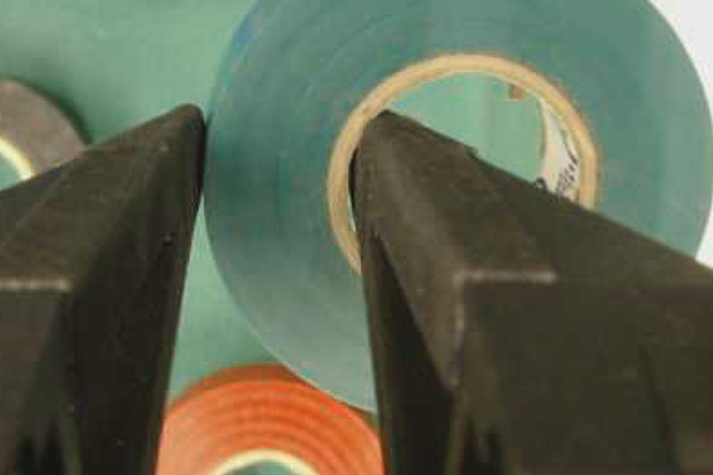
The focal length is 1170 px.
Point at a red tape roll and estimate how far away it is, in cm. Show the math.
Pixel: (251, 414)
Opposite edges: (269, 365), (269, 459)
Size in pixels = 459 - 365 = 94 px
Real size ≈ 2.4 cm
Depth = focal length · real size / size in pixels = 1170 · 2.4 / 94 = 29.9 cm
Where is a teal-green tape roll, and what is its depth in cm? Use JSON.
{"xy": [396, 8], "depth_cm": 14.3}
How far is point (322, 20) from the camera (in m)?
0.143
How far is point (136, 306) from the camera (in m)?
0.124
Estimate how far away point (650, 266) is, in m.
0.090
